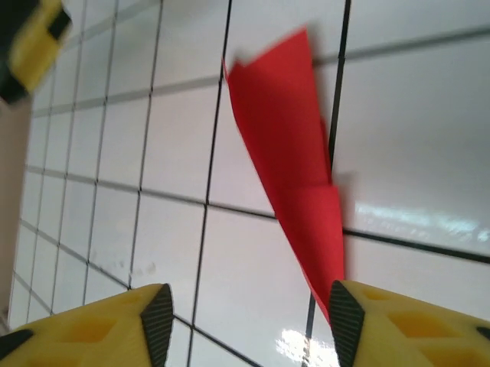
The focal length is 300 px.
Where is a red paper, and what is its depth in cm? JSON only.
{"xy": [272, 91], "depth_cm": 20.5}
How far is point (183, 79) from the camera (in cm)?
27.2
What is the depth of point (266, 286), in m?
0.20
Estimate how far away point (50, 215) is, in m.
0.46
